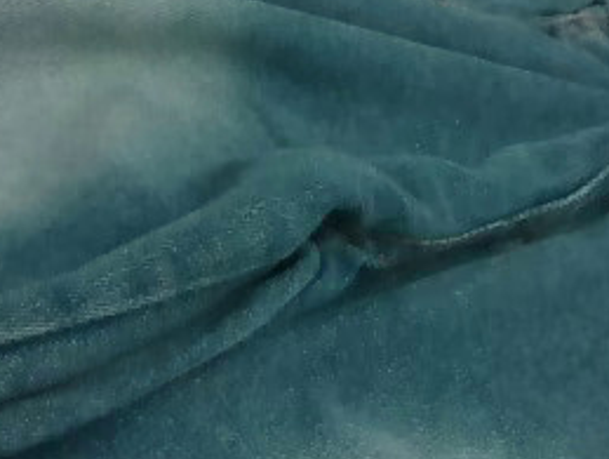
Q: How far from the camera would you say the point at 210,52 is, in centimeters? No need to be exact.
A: 40 centimeters
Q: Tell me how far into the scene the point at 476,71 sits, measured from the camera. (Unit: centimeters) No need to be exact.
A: 44 centimeters
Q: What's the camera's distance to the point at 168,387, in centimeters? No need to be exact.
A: 31 centimeters
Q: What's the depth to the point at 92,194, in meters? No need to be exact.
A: 0.35 meters
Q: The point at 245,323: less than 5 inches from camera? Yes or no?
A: no
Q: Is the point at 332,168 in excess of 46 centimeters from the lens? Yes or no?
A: no
